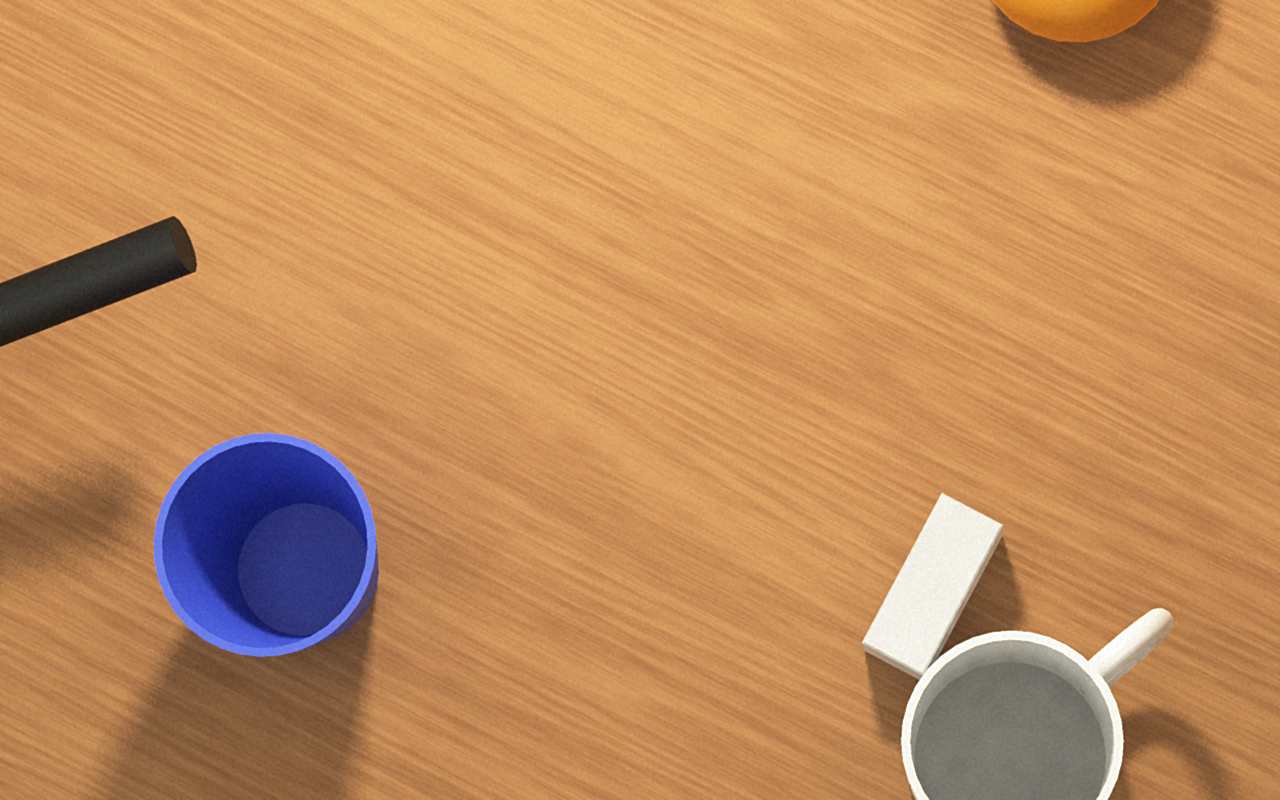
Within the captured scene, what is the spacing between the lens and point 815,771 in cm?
168.2

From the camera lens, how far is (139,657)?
1.707 m

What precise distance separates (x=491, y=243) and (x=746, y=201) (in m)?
0.098

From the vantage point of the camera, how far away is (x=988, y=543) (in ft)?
5.414

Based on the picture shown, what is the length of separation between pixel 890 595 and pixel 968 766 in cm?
7.5

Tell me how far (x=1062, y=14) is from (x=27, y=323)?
1.293 ft

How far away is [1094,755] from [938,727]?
0.059 meters

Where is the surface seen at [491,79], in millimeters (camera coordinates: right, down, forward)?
(-57, -123, 1726)

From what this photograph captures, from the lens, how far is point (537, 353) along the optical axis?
5.613 feet

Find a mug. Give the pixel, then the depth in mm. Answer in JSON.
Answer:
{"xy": [1022, 717], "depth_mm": 1675}

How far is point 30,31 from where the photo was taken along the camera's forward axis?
1.742m

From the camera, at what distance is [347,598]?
1.700 metres

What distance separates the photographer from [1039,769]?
1672mm

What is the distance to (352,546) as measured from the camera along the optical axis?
1.702 metres

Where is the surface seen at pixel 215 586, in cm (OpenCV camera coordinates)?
(-15.7, 6.9, 166.9)

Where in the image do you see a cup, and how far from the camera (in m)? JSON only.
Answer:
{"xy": [266, 546], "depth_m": 1.705}
